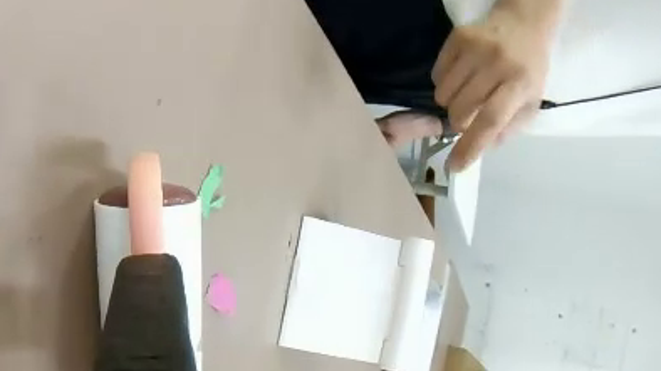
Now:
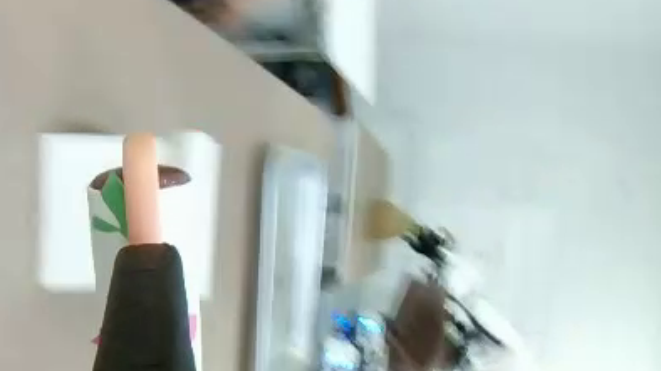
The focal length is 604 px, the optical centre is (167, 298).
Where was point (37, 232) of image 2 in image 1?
[283, 305]
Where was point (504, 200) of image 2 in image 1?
[571, 361]
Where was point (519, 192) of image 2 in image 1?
[586, 354]
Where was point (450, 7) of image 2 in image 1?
[543, 166]
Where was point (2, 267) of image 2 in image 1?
[259, 328]
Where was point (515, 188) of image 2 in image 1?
[583, 351]
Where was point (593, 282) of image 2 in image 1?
out of view
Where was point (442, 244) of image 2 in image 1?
out of view
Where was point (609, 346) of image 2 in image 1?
out of view
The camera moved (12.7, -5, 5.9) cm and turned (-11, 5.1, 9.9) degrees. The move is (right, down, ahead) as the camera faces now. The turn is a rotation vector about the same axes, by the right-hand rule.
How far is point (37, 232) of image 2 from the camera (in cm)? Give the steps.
Same point in image 1: (283, 305)
Lens distortion: small
Corrected for the turn = (283, 305) rotated by (11, -5.1, -9.9) degrees = (219, 173)
Disparity in x = 219 - 37 = 182 px
Pixels from centre = 219 - 167 = 52 px
Depth = (focal length * move right - pixels from centre * move ahead) / disparity = (604 * 12.7 - 52 * 5.9) / 182 = (7670.8 - 306.8) / 182 = 7364 / 182 = 40.5 cm
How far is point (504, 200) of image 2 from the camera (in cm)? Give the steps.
Same point in image 1: (571, 361)
Lens distortion: too large to triangulate
Depth by eye ~ 358.2 cm
